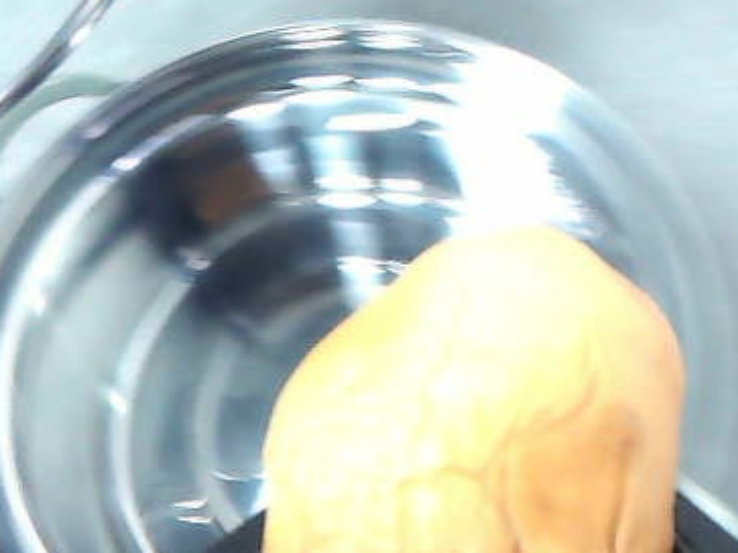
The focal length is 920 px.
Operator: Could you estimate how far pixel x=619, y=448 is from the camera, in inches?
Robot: About 3.8 in
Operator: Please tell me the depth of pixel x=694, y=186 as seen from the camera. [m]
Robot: About 0.447 m
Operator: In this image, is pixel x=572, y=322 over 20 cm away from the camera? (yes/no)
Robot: No
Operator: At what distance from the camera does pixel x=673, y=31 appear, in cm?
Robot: About 48.2 cm
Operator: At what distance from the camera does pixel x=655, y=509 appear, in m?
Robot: About 0.098 m
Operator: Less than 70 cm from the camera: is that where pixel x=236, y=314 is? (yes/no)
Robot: Yes
